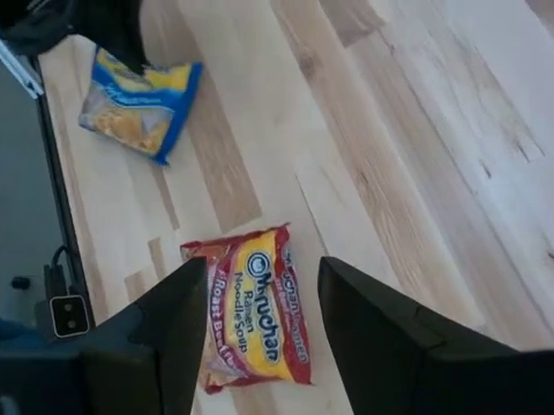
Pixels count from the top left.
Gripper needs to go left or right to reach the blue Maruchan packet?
Left.
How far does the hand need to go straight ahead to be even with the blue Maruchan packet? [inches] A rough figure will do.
About 13 inches.
